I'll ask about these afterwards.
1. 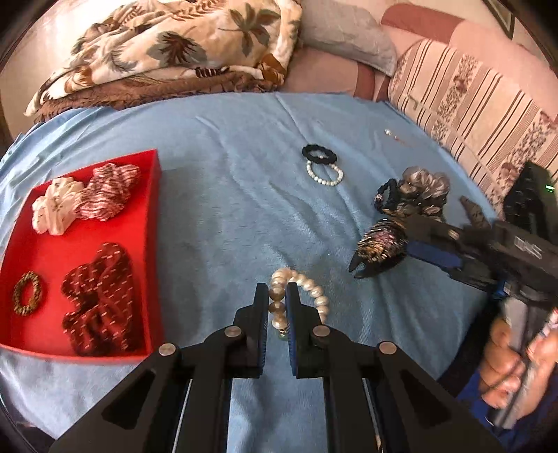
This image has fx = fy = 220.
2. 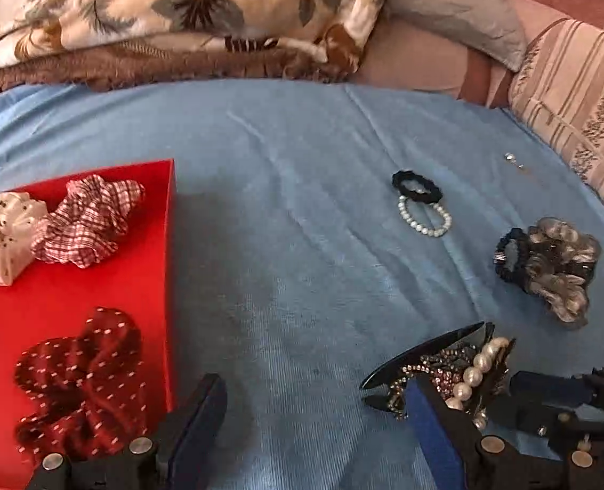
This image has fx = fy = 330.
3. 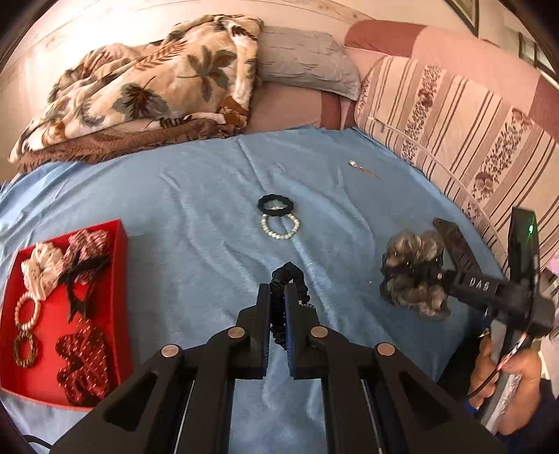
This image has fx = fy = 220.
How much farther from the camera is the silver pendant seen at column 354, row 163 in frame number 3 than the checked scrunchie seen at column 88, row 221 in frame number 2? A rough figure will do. 29 centimeters
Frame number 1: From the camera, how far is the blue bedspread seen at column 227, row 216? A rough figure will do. 22 centimeters
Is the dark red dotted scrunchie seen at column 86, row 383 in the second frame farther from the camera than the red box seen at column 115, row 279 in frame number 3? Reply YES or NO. NO
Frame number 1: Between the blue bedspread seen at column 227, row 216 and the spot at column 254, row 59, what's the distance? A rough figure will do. 48 centimeters
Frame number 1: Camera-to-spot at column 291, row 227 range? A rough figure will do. 23 centimeters
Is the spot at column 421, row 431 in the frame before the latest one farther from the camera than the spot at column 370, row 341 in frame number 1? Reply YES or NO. NO
